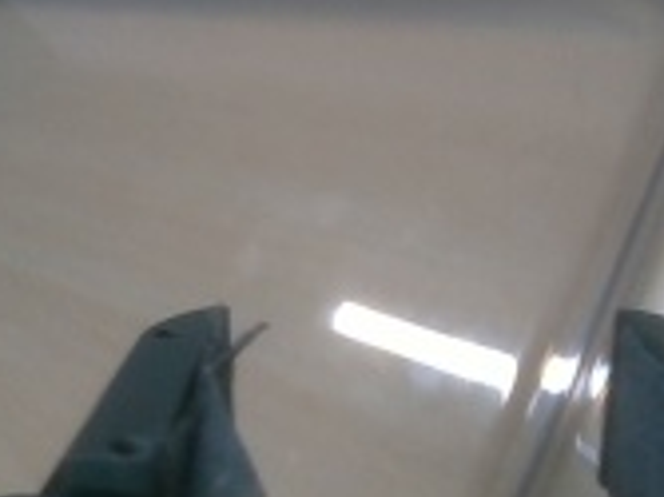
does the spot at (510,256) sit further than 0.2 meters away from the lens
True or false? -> false
